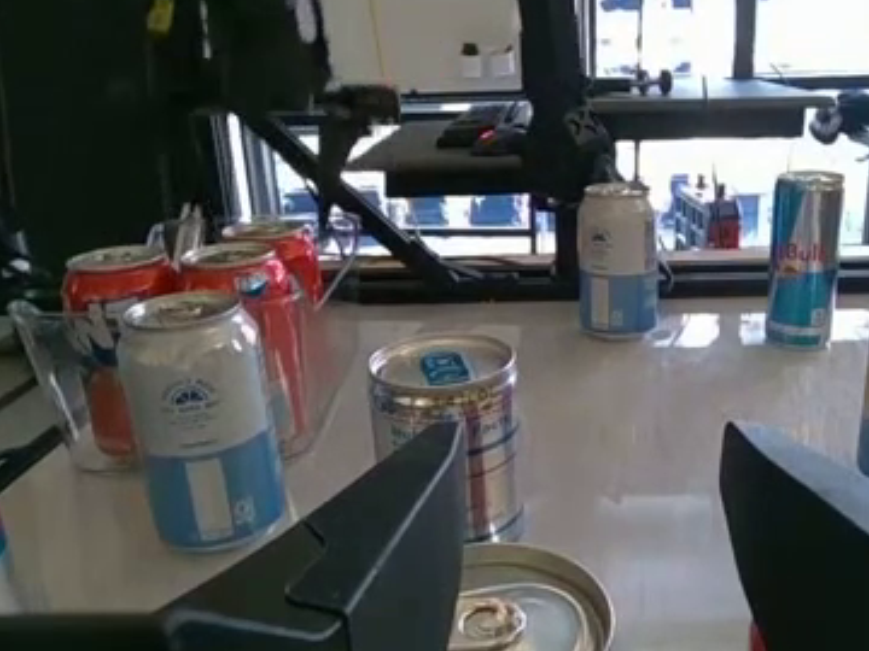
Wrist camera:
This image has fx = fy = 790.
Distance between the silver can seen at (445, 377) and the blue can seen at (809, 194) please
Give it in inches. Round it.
Somewhere around 17 inches.
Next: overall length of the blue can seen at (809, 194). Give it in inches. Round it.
I'd say 5 inches.
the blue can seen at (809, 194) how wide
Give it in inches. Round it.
About 2 inches across.
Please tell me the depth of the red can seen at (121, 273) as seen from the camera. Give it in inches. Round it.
17 inches.
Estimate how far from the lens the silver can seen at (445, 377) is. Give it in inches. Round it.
Around 10 inches.
